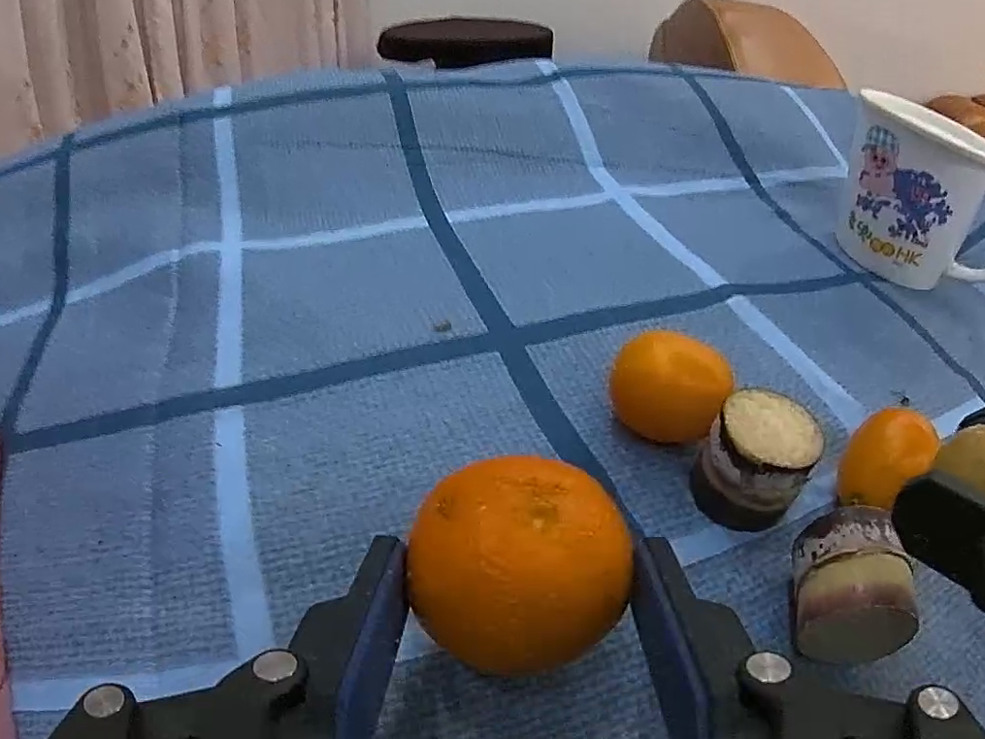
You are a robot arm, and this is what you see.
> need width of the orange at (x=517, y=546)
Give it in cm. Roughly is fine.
Around 4 cm across.
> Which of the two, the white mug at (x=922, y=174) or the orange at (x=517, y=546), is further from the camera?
My answer is the white mug.
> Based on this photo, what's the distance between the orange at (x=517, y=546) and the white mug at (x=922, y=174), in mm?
~293 mm
